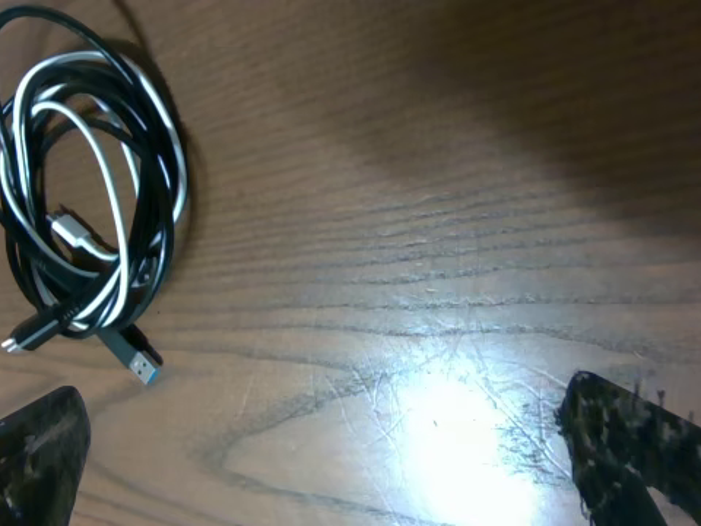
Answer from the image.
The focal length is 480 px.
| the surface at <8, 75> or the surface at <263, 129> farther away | The surface at <8, 75> |
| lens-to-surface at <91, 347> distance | 236 mm |
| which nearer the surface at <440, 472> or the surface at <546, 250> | The surface at <546, 250> |
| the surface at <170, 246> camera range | 183 mm |
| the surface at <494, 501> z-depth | 176 mm |
